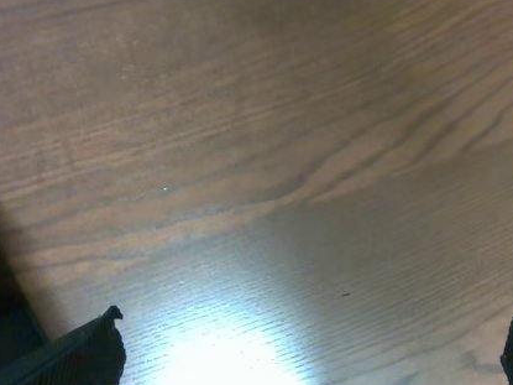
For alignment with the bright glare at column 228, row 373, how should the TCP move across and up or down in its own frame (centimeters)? Left: 7.3 centimetres, then down: 20.7 centimetres
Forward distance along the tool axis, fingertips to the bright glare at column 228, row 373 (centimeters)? 18.3 centimetres
